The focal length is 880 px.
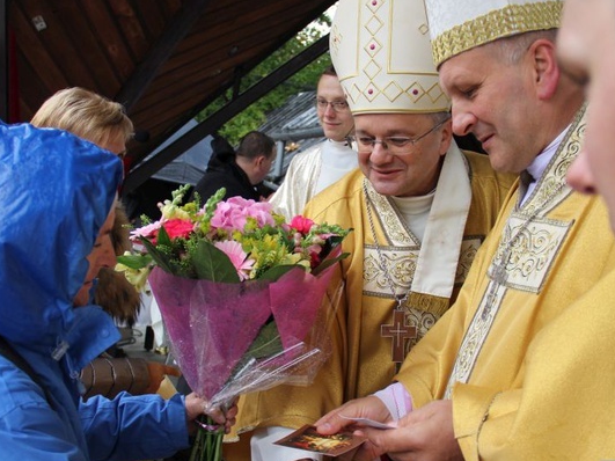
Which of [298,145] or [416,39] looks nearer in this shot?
[416,39]

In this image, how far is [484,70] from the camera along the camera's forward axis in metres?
2.47

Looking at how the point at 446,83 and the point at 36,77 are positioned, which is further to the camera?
the point at 36,77

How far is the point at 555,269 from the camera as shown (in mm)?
2218

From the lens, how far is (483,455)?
1928mm

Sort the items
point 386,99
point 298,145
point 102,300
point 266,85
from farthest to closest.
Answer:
point 298,145, point 266,85, point 102,300, point 386,99

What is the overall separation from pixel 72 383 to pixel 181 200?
0.71m

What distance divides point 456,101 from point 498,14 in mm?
279

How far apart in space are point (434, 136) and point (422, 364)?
85 cm

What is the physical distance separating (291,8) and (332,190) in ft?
15.5

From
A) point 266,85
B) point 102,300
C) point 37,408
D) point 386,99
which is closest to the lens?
point 37,408

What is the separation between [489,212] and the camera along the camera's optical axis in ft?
10.1

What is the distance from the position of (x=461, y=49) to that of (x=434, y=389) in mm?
991

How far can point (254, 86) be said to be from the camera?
7812 mm

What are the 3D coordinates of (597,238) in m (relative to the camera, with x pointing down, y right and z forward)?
(0.02, 0.70, 2.14)

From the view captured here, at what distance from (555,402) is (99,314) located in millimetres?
1148

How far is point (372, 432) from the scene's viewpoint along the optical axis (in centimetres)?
237

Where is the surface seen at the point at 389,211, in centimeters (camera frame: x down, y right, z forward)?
(-7, 29, 312)

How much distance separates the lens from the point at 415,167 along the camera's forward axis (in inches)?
119

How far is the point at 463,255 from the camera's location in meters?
3.04

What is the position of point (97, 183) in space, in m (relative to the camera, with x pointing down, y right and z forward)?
(-0.10, -0.46, 1.94)

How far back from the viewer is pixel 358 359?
301 cm

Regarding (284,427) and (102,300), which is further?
(102,300)
